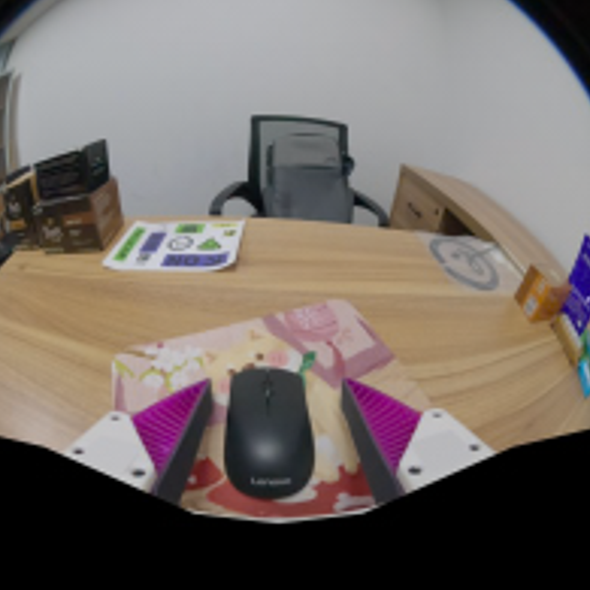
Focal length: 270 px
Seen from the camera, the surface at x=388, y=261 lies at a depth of 384mm.
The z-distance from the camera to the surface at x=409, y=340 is 269mm.
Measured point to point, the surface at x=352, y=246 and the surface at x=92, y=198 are 405mm apart.
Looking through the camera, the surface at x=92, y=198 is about 276mm away.
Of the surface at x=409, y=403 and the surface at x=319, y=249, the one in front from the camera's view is the surface at x=409, y=403.
